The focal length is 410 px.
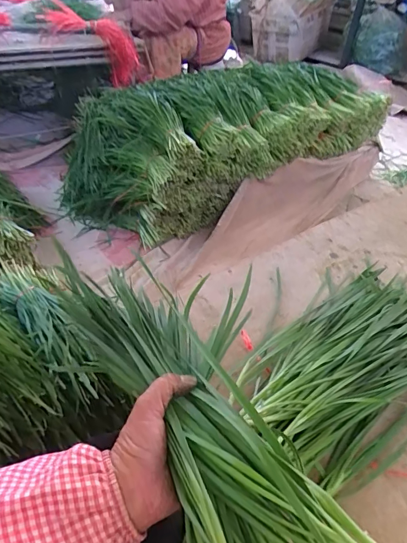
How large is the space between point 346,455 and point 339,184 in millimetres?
1318

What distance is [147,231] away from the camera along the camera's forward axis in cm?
130.2

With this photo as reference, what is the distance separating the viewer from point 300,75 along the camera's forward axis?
151.6 cm

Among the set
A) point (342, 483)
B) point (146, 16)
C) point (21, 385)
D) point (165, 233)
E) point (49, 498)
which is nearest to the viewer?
point (49, 498)

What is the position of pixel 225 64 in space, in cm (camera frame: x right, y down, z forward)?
(10.8, -102.6, 201.0)

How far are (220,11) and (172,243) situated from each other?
1.24m

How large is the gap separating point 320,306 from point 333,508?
14.16 inches

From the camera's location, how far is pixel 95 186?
134.2cm

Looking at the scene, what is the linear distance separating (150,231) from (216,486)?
3.465ft

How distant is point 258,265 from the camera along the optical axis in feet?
2.19

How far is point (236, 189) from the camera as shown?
134.9cm

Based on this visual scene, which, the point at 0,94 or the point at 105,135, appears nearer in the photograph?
the point at 105,135

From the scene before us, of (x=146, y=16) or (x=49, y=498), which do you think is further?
(x=146, y=16)

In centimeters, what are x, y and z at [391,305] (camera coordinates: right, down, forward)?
(26.3, 4.7, 56.7)

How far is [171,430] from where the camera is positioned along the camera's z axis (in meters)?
0.32

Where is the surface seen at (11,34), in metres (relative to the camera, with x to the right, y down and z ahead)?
(-0.656, -0.810, 1.388)

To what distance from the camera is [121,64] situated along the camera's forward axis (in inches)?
67.67

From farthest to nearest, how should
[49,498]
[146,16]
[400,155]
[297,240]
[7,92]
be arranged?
[7,92] → [400,155] → [146,16] → [297,240] → [49,498]

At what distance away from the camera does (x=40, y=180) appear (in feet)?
5.27

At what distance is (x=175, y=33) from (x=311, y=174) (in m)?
0.84

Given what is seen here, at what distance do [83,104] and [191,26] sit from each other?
64.4 centimetres

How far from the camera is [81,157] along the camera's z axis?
1518 mm

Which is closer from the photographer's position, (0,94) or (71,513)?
(71,513)
